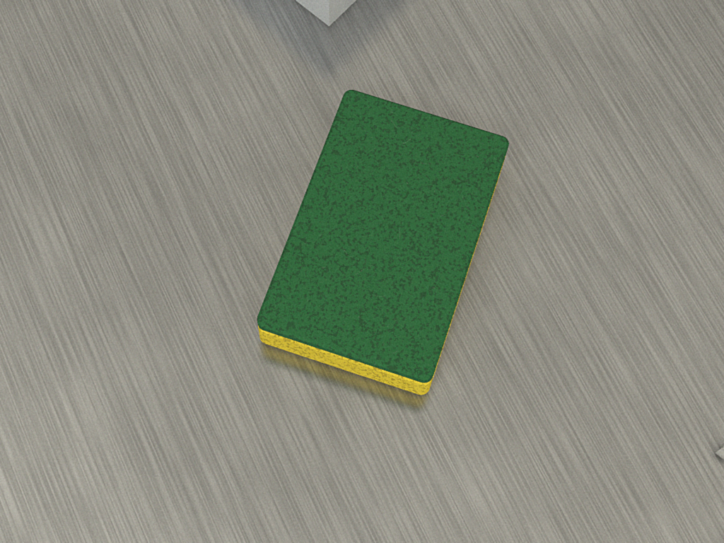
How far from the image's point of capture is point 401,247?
52.6 centimetres

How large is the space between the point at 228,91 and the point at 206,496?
184mm

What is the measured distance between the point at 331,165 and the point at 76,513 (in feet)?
0.579

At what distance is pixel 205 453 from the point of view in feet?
1.700

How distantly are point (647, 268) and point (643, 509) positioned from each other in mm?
105

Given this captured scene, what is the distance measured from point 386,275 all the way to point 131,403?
11.7cm

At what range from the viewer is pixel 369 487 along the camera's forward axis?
0.515m

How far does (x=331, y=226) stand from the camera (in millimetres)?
529

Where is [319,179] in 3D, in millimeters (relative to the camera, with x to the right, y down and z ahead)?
(-18, -39, 536)

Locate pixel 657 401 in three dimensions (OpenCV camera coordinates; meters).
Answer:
(0.123, 0.054, 0.531)

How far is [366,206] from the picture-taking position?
1.748 ft

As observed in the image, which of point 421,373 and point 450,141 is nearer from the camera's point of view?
point 421,373

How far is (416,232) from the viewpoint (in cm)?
52.9

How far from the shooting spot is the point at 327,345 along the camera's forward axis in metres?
0.510

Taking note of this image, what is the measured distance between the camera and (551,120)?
22.73 inches

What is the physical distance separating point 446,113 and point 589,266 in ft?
0.312

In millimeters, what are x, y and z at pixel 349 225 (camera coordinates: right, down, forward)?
(-5, -19, 529)

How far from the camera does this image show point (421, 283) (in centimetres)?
52.1

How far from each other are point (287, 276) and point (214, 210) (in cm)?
5.8
